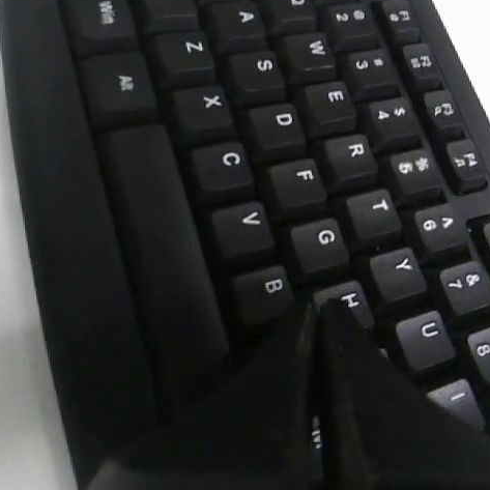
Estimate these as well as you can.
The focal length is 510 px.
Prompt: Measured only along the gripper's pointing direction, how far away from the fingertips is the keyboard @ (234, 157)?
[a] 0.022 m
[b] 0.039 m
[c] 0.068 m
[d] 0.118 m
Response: [b]

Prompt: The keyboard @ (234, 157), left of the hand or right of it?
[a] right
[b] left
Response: [b]

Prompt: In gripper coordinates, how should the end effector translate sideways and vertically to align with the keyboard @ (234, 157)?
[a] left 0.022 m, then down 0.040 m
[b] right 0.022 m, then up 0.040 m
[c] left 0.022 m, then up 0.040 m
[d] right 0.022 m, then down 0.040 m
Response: [c]

